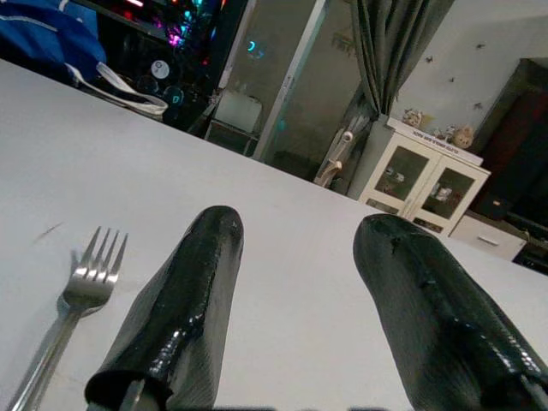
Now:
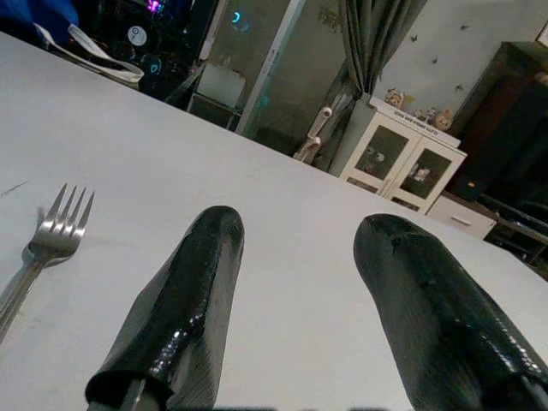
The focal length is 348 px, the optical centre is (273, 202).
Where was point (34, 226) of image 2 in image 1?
[68, 271]
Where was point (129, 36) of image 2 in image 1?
[153, 70]
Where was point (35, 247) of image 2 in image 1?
[70, 297]
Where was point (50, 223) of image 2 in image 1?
[84, 269]
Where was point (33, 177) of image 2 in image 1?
[66, 219]
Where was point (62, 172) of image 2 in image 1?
[93, 212]
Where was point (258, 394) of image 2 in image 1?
out of view
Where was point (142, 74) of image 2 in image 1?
[166, 106]
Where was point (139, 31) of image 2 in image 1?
[162, 65]
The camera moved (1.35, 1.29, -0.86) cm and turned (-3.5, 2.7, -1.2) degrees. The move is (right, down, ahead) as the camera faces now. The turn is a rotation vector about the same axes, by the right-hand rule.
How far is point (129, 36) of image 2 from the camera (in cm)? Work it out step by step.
In image 1: (153, 70)
Lens distortion: small
Without the rotation = (153, 70) rotated by (3.5, -2.7, 1.2) degrees = (134, 40)
Disparity in x = 134 - 129 = 5 px, too small to triangulate
Estimated depth ≈ 89.3 cm
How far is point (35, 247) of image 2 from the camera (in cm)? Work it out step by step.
In image 1: (70, 297)
Lens distortion: small
Without the rotation = (70, 297) rotated by (3.5, -2.7, 1.2) degrees = (49, 272)
Disparity in y = 272 - 247 = 25 px
Pixels from centre = 272 - 202 = 70 px
Depth = (focal length * move down - pixels from centre * move ahead) / disparity = (348 * 1.29 - 70 * (-0.86)) / 25 = (448.92 - (-60.2)) / 25 = 509.12 / 25 = 20.4 cm
